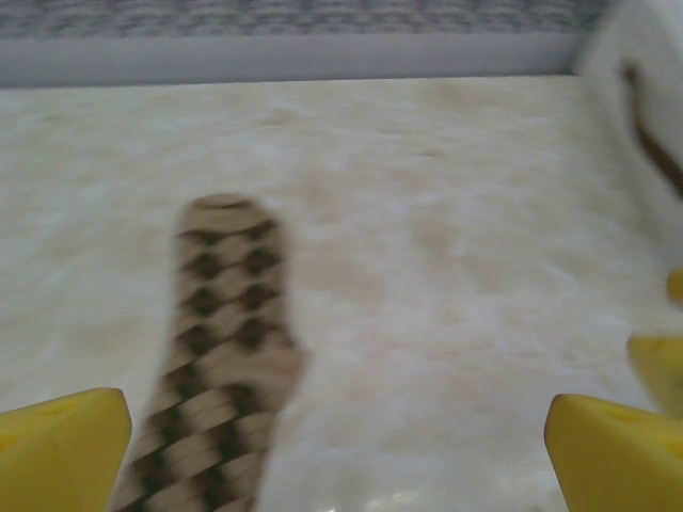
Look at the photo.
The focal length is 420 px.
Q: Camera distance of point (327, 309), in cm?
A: 32.9 centimetres.
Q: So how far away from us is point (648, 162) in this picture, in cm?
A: 39.5 centimetres.
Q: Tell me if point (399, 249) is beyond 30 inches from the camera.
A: No.
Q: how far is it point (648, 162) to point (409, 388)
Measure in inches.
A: 12.6 inches.
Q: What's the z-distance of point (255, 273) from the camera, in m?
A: 0.328 metres.
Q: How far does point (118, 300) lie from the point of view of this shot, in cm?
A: 31.8 centimetres.
